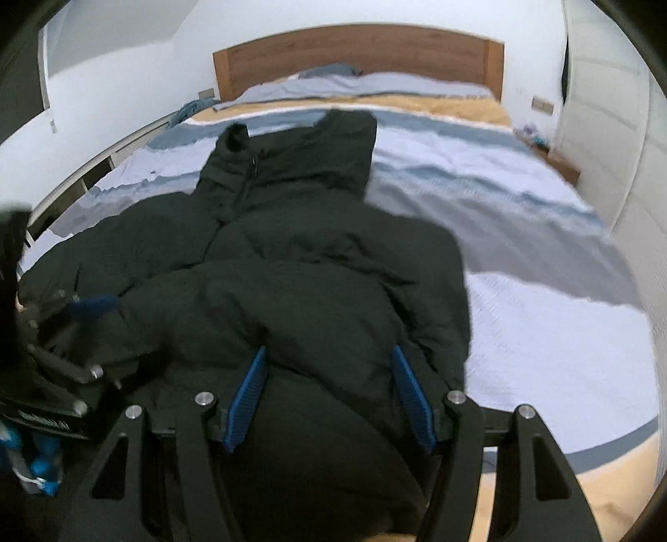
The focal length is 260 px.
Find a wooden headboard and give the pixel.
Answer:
(359, 54)

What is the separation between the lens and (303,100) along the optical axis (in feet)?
3.35

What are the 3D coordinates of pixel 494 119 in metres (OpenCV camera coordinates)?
(0.688, -0.675, 0.751)

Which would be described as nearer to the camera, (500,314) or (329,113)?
(500,314)

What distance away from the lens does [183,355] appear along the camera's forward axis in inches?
4.63

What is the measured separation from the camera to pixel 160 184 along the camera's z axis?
0.51 metres

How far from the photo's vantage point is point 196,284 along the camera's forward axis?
13.5 centimetres

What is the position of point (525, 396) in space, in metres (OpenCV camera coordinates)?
(0.151, 0.090, 0.139)

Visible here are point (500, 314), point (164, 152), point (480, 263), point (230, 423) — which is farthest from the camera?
point (164, 152)

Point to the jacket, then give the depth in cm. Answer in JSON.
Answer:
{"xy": [316, 234], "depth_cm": 20.8}

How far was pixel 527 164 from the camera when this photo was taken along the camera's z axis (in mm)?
461

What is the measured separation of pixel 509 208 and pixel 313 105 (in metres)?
0.98

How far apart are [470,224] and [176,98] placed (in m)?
2.25

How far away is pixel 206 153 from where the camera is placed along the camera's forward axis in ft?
2.02

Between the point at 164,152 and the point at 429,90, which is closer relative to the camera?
the point at 164,152

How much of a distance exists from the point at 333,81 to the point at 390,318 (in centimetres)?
137.3

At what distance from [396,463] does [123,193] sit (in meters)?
0.83

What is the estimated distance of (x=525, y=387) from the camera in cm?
14.4

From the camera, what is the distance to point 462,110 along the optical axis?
31.75 inches

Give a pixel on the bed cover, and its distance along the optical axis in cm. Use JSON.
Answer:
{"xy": [521, 292], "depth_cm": 20.5}

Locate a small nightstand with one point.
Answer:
(559,163)
